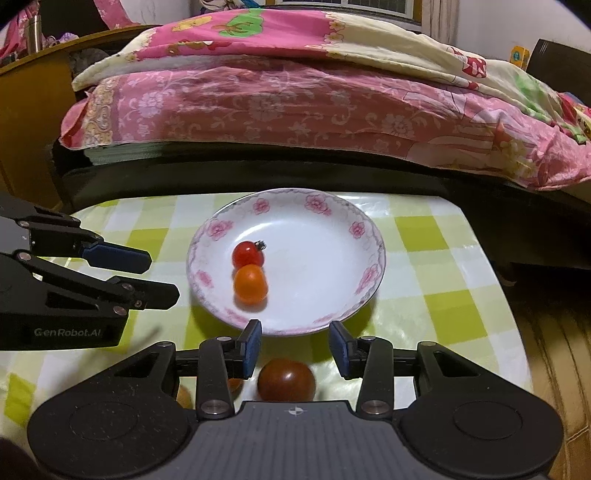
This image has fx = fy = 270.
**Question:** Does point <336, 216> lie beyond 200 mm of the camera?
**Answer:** yes

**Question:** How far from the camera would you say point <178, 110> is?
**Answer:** roughly 291 mm

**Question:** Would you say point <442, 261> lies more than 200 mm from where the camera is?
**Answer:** yes

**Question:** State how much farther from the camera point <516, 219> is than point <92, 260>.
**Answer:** roughly 205 mm

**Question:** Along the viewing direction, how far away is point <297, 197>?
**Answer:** roughly 307 mm

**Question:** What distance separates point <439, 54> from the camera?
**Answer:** roughly 270 mm

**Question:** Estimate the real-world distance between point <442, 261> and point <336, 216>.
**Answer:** roughly 127 mm

